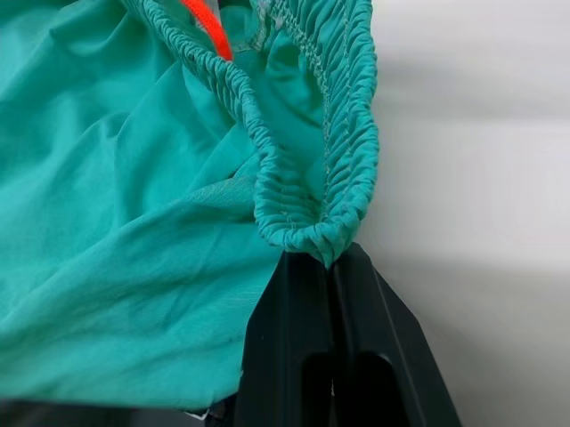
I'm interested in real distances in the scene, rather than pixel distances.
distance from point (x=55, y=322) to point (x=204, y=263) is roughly 4.1 cm
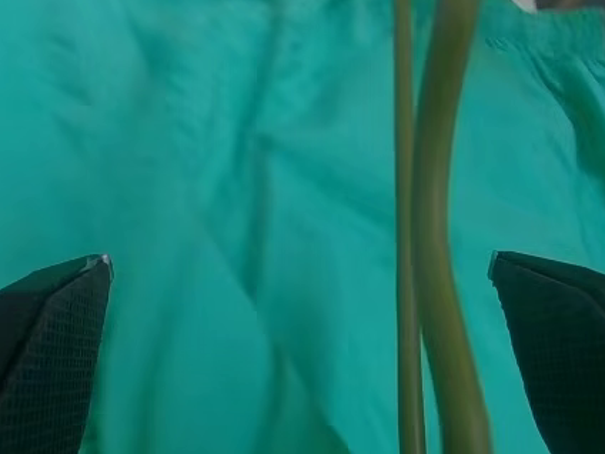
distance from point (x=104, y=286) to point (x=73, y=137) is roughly 8.8 cm
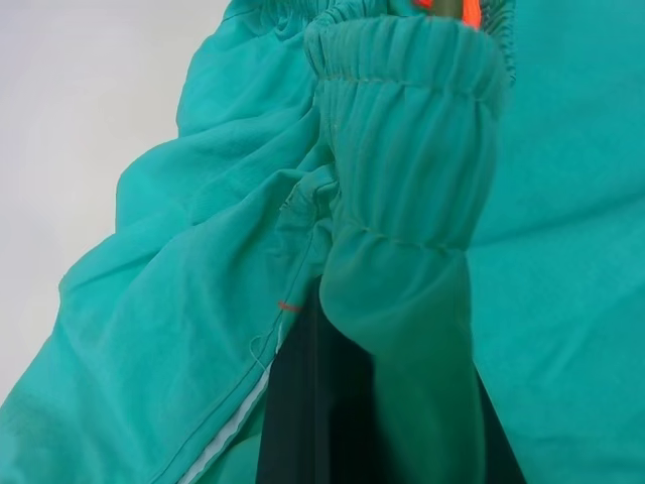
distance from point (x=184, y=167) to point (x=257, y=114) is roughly 3.0 cm
